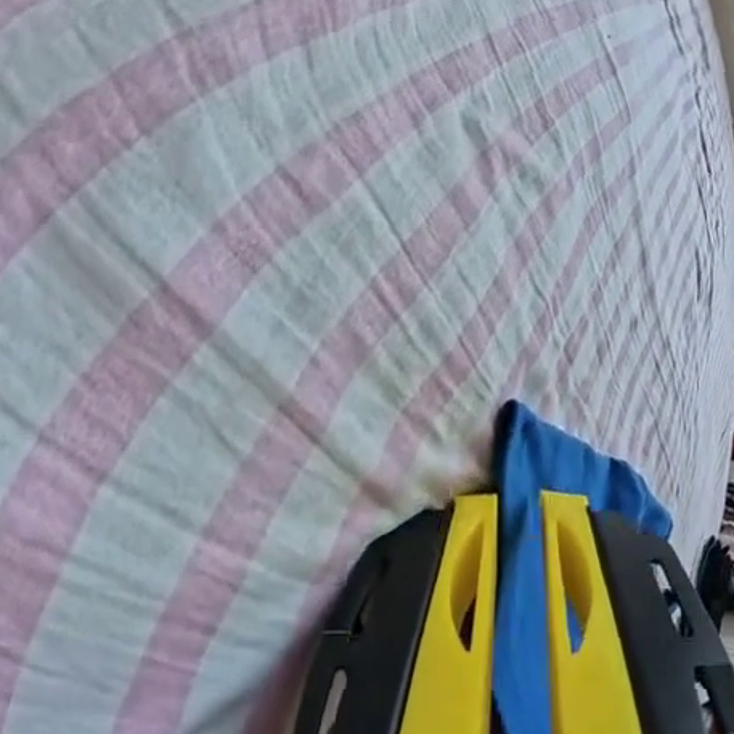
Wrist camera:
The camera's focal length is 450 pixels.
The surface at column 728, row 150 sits 858 millimetres from the camera.
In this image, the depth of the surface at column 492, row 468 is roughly 188 millimetres.
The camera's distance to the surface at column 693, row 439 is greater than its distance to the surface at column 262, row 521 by 463 millimetres.
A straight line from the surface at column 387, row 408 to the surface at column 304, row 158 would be 76 millimetres long.
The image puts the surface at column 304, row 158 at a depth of 118 millimetres.
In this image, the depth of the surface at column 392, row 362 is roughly 144 millimetres.
